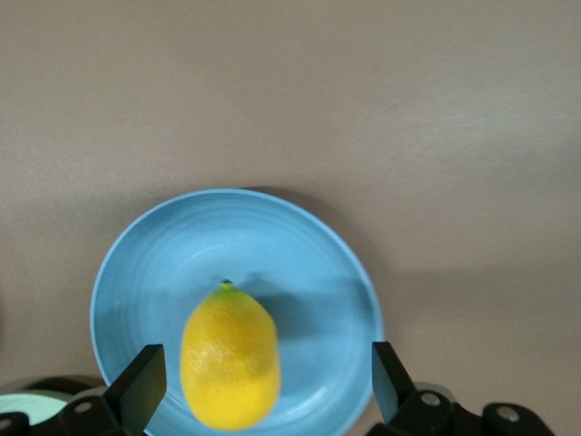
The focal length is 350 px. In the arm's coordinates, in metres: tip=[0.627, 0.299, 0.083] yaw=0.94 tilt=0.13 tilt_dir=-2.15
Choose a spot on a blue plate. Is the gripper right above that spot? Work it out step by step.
Blue plate: pixel (300, 263)
Going straight down, the gripper lands at: (291, 291)
Offset right in the image ≈ 0.007 m
Offset up in the image ≈ 0.020 m
Image right, in the arm's axes = (cos(yaw), sin(yaw)) = (cos(0.94), sin(0.94)) = (0.590, 0.808)
Image up, in the arm's axes = (-sin(yaw), cos(yaw)) = (-0.808, 0.590)
Move = offset right · image right + offset up · image up = 0.007 · (0.590, 0.808) + 0.020 · (-0.808, 0.590) = (-0.012, 0.017) m
Goal = tip + move = (0.627, 0.299) + (-0.012, 0.017) = (0.615, 0.316) m
Length of the move = √((-0.012)² + 0.017²) = 0.021 m
Lined up (within 0.02 m)? 0.021 ≥ 0.02, so no
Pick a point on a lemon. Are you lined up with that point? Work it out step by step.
Lemon: pixel (231, 357)
Going straight down, the gripper lands at: (291, 291)
Offset right in the image ≈ -0.027 m
Offset up in the image ≈ -0.019 m
Image right, in the arm's axes = (cos(yaw), sin(yaw)) = (cos(0.94), sin(0.94)) = (0.590, 0.808)
Image up, in the arm's axes = (-sin(yaw), cos(yaw)) = (-0.808, 0.590)
Move = offset right · image right + offset up · image up = -0.027 · (0.590, 0.808) + (-0.019) · (-0.808, 0.590) = (-0.001, -0.033) m
Goal = tip + move = (0.627, 0.299) + (-0.001, -0.033) = (0.626, 0.266) m
Length of the move = √((-0.001)² + (-0.033)²) = 0.033 m
Lined up (within 0.02 m)? 0.033 ≥ 0.02, so no
